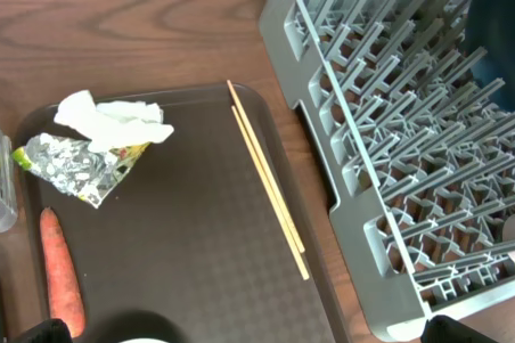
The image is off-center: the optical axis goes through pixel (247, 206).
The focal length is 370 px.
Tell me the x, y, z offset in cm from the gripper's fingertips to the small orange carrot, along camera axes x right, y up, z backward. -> (-17.3, -4.7, -25.3)
